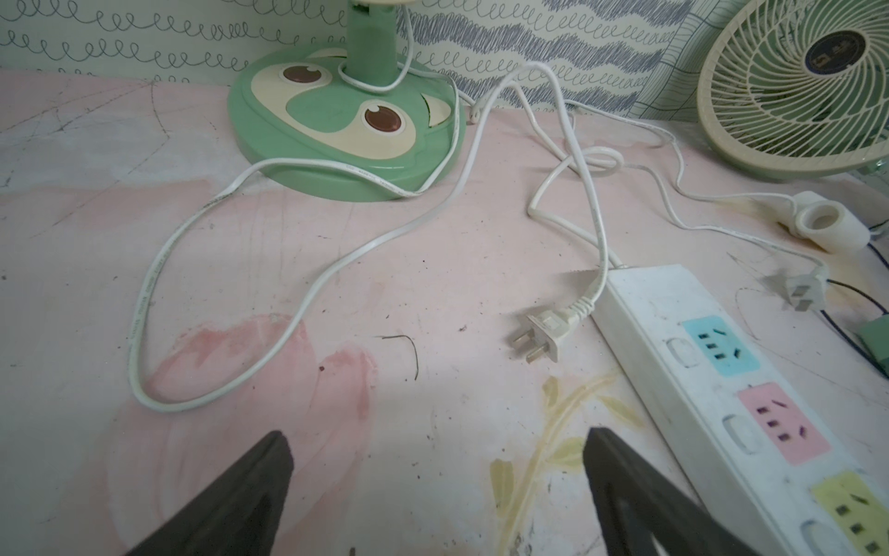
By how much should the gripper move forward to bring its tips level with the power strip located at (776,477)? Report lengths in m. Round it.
Measured along the approach axis, the fingertips are short of the power strip located at (776,477) by 0.03 meters.

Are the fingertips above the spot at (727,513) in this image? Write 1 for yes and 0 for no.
1.

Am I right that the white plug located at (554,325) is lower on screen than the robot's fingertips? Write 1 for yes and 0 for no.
0.

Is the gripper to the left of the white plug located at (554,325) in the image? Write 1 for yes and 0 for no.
1

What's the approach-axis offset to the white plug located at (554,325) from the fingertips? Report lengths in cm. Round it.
The fingertips would come level with the white plug located at (554,325) after a forward move of 9 centimeters.

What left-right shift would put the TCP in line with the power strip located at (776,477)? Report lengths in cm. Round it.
To be in line with the power strip located at (776,477), the fingertips should slide 16 centimeters to the right.

